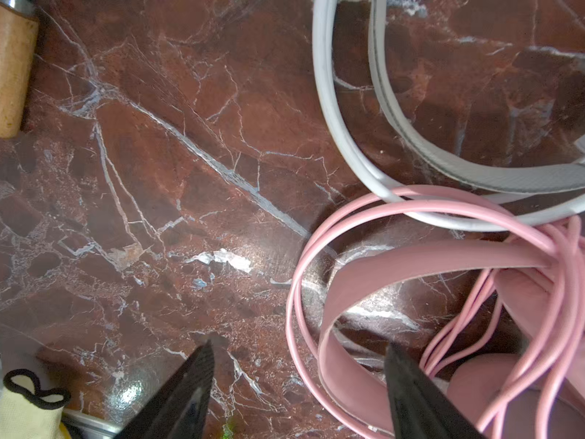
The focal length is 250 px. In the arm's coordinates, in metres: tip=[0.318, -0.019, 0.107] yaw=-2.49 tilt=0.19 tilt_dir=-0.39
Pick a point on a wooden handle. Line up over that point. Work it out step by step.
Wooden handle: pixel (1, 72)
Spot straight below the gripper: (302, 268)
Gap right in the image ≈ -0.190 m
Gap up in the image ≈ 0.112 m
Image right, in the arm's axes = (cos(yaw), sin(yaw)) = (cos(-2.49), sin(-2.49)) = (-0.795, -0.606)
Image up, in the arm's axes = (-sin(yaw), cos(yaw)) = (0.606, -0.795)
Move = gap right × image right + gap up × image up = -0.190 × (-0.795, -0.606) + 0.112 × (0.606, -0.795) = (0.219, 0.026) m
New position = tip + move = (0.318, -0.019) + (0.219, 0.026) = (0.537, 0.007) m
Length of the move = √(0.219² + 0.026²) = 0.221 m
Already lined up (within 0.02 m)? 0.221 ≥ 0.02, so no
